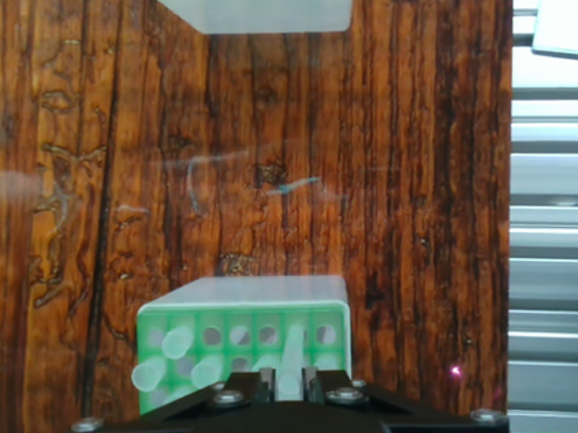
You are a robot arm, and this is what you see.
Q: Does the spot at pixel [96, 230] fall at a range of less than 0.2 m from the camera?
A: no
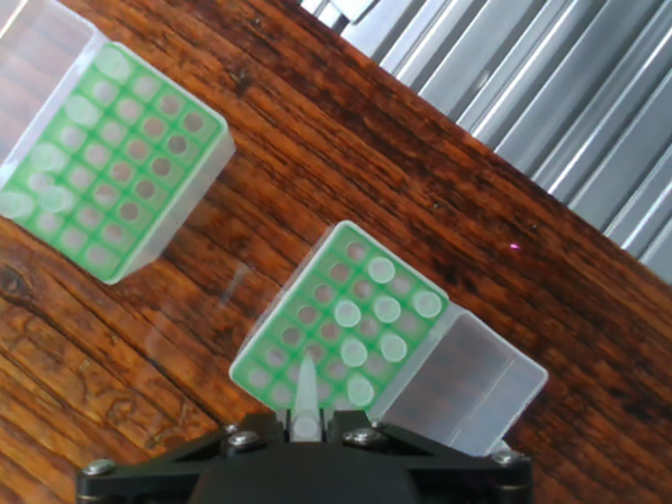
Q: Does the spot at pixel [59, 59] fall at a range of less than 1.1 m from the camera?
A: yes
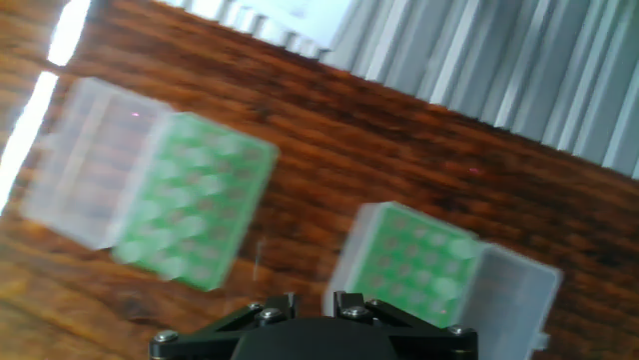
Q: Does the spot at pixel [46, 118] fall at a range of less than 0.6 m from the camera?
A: yes
